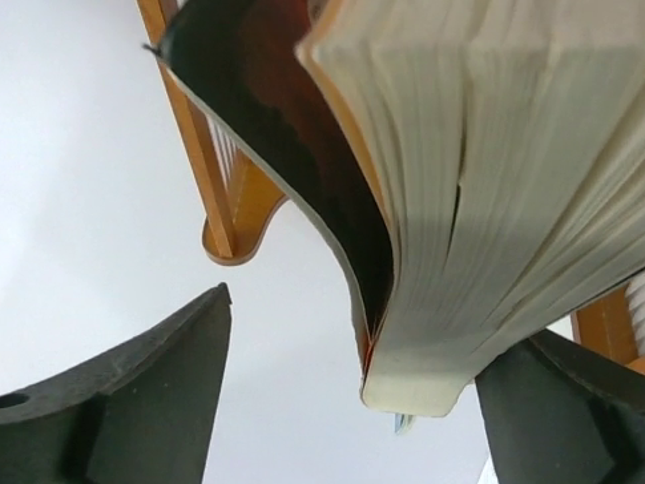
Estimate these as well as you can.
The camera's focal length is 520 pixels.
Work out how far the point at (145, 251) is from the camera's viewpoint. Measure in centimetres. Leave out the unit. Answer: 51.1
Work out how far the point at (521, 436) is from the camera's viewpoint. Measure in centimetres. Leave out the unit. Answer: 10.2
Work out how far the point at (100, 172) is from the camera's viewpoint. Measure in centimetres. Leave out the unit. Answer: 45.9
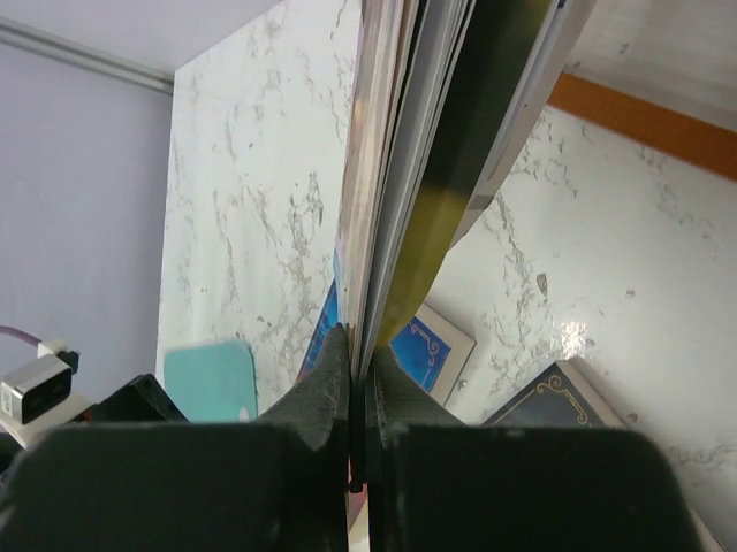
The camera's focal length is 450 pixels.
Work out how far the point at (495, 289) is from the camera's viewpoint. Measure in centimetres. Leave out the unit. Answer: 32.8
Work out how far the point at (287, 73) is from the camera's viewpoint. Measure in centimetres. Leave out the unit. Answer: 53.4
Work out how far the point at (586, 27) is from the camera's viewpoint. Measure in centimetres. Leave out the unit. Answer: 28.5
